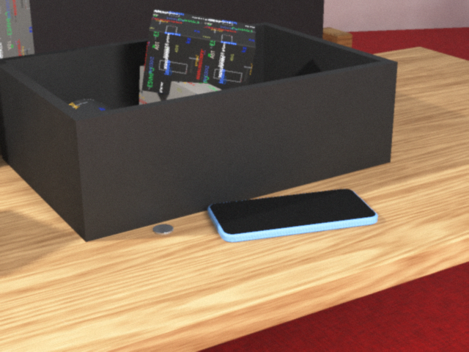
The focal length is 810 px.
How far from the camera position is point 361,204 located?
2.671 ft

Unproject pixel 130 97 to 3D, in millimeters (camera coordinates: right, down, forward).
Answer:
(-131, -98, 1013)

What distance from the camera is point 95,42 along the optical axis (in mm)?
1495

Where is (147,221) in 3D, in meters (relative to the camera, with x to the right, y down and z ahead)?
(-0.085, 0.045, 0.787)

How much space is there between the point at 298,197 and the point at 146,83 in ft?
0.762

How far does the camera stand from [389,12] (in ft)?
14.452

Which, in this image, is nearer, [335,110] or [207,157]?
[207,157]

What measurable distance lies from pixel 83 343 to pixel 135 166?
0.207m

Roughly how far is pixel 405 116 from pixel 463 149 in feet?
0.450

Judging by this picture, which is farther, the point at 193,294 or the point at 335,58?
the point at 335,58

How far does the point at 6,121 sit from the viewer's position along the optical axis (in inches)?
35.87

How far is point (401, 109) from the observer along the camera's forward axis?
1.129 m

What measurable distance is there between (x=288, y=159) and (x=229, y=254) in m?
0.165

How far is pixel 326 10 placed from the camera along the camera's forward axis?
434.7cm

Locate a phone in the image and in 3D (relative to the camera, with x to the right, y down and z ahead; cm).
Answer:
[290, 215], at (5.5, 3.9, 79.1)

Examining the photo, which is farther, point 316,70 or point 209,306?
point 316,70

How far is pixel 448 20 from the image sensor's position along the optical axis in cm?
447.2

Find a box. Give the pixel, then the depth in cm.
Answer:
(197, 51), 90.6 cm

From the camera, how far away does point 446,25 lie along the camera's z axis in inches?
176.46
